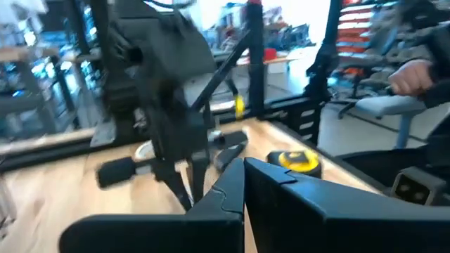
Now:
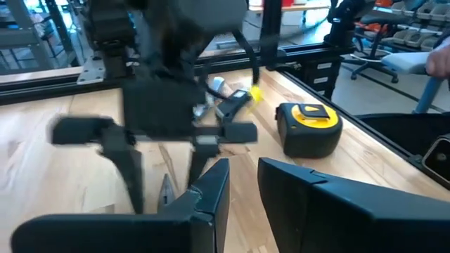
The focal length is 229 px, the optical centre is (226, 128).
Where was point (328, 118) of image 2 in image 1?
[309, 162]
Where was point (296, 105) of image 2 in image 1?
[282, 153]
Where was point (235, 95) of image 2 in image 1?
[230, 147]
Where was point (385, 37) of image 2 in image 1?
[363, 78]
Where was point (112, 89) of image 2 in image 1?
[121, 147]
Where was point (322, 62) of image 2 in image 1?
[305, 110]
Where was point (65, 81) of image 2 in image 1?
[77, 142]
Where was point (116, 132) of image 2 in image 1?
moved
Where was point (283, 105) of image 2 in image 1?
[272, 153]
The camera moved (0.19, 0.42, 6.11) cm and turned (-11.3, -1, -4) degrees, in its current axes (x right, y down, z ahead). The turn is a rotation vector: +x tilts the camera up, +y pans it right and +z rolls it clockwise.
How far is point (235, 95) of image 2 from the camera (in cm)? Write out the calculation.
Same point in image 1: (230, 147)
Lens distortion: small
Without the rotation = (230, 147) rotated by (11.3, 1, 4) degrees = (234, 102)
Shift in y = 102 - 95 = 7 px, too small to triangulate
Estimated depth ≈ 40.9 cm
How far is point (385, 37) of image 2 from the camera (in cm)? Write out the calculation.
Same point in image 1: (363, 78)
Lens distortion: small
Without the rotation = (363, 78) rotated by (11.3, 1, 4) degrees = (382, 38)
Shift in x = 382 - 385 = -3 px, too small to triangulate
Estimated depth ≈ 269.8 cm
